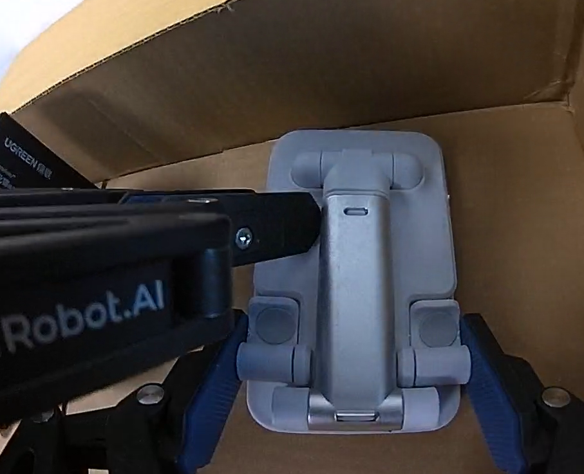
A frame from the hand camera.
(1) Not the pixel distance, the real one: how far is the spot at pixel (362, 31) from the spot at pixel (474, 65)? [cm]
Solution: 5.3 cm
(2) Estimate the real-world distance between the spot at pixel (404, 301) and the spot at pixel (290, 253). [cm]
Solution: 3.7 cm
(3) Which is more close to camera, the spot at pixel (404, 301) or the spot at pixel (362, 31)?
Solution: the spot at pixel (404, 301)
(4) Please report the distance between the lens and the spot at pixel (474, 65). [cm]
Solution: 14.9 cm
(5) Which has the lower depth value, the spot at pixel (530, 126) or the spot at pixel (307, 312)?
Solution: the spot at pixel (307, 312)
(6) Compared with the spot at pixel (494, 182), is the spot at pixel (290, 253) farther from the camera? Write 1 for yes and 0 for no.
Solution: 0
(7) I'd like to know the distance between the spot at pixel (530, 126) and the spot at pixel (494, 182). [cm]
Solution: 3.5 cm
